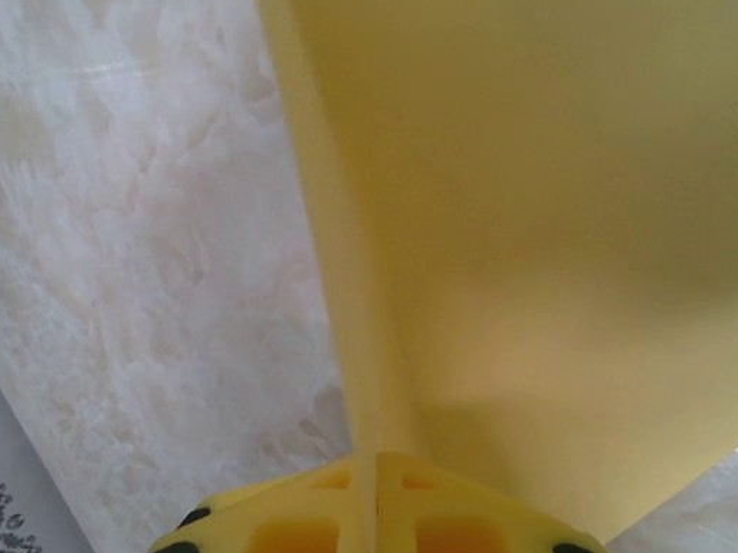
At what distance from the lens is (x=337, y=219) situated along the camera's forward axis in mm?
151

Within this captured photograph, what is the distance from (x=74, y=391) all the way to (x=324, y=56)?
0.340 metres

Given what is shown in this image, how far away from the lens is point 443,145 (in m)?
0.121

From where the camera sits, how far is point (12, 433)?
557 millimetres

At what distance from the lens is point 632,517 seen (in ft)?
0.409

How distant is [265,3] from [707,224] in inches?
4.40

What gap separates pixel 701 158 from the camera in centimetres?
9.0

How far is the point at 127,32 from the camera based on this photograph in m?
0.184

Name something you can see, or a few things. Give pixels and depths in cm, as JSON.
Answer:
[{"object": "paper", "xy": [563, 204], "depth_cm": 10.8}]

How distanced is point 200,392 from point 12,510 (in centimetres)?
42.7

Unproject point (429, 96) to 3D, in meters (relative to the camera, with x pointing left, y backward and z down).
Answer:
(-0.013, -0.119, -0.038)

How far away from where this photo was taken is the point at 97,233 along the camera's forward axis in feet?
0.848

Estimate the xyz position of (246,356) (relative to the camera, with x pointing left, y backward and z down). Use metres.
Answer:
(0.045, -0.211, 0.030)

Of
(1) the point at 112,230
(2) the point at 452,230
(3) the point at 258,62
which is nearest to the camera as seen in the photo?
(2) the point at 452,230

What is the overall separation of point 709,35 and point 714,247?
3.4 cm

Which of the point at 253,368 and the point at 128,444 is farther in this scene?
the point at 128,444

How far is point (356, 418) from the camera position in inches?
7.13

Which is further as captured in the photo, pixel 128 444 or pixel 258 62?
pixel 128 444
